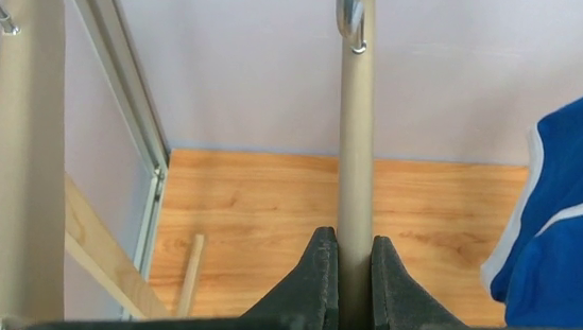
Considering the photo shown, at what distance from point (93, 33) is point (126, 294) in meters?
0.282

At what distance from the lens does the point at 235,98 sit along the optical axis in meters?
0.619

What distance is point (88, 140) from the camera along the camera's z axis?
51.8 centimetres

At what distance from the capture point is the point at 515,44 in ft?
1.666

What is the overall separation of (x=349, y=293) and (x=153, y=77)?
1.746ft

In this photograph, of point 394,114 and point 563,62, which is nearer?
point 563,62

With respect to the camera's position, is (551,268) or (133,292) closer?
(551,268)

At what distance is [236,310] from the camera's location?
58.7 centimetres

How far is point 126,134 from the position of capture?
0.622m

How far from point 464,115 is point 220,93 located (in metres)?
0.331

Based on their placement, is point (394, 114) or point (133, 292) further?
point (394, 114)

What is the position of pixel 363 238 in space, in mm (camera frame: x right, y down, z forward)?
(19, 20, 121)

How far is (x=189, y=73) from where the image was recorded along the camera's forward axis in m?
0.586

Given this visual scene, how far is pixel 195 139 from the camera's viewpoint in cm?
69.9

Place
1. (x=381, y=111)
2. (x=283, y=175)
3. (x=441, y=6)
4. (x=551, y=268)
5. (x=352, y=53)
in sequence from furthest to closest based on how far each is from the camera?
(x=283, y=175), (x=381, y=111), (x=441, y=6), (x=551, y=268), (x=352, y=53)

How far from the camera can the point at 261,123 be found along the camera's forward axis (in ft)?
2.161

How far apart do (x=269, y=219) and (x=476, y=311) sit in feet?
1.030

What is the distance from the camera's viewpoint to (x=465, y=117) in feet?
2.050

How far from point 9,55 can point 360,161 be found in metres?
0.113

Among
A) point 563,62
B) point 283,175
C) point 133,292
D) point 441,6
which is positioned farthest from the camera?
point 283,175

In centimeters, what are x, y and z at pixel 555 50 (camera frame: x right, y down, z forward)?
(31.5, -13.8, 51.1)

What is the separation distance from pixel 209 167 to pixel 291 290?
24.21 inches

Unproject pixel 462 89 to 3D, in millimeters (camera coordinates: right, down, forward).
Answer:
(223, -99, 578)
